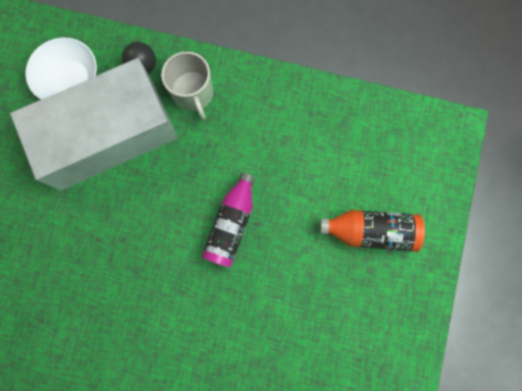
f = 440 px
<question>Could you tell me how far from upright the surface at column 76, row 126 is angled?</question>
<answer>around 90 degrees</answer>
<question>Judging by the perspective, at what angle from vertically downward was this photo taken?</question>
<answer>around 10 degrees</answer>
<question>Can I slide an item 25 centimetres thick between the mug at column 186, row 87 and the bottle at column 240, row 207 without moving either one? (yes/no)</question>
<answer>no</answer>
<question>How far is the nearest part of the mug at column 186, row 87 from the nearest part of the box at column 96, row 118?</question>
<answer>around 2 centimetres</answer>
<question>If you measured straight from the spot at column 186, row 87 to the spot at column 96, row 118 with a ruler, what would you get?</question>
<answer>around 20 centimetres</answer>
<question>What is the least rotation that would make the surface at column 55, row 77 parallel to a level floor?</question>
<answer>around 2 degrees</answer>
